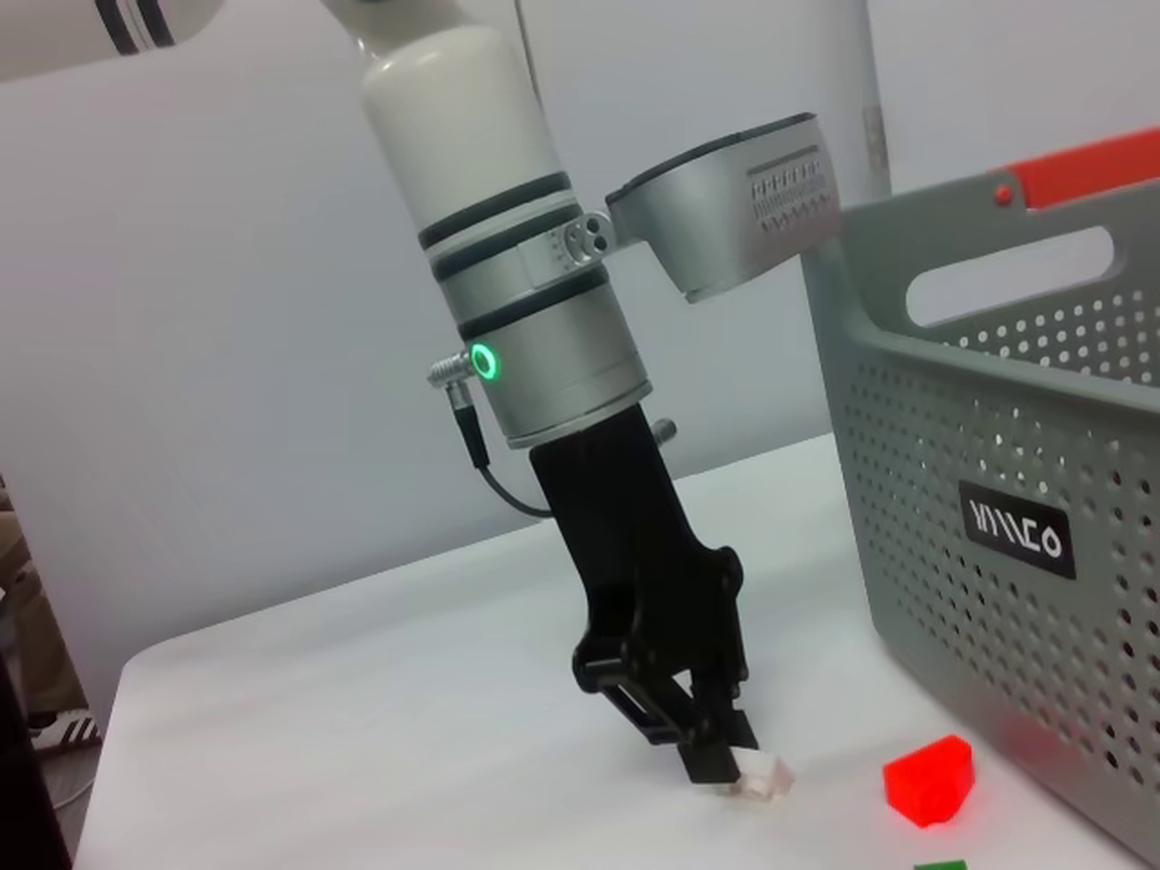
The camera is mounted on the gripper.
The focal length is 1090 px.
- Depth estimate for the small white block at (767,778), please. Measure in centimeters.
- Its depth is about 42.1 cm.
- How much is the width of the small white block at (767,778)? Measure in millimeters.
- 20 mm or so.
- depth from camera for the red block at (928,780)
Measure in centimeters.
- The red block at (928,780) sits about 38.8 cm away.
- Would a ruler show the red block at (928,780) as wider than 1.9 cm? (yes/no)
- yes
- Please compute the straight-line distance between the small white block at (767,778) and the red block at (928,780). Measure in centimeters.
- The distance is about 6.2 cm.
